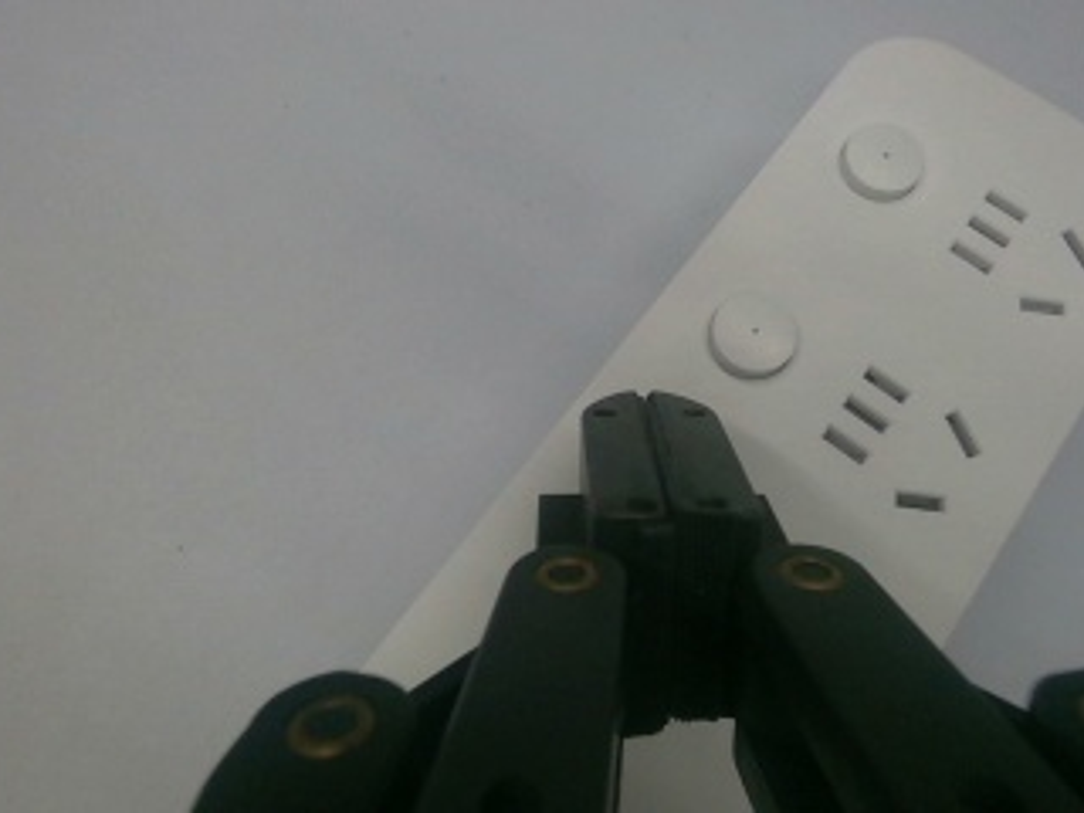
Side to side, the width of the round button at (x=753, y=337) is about 0.014 metres.
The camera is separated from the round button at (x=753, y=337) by 0.118 metres.
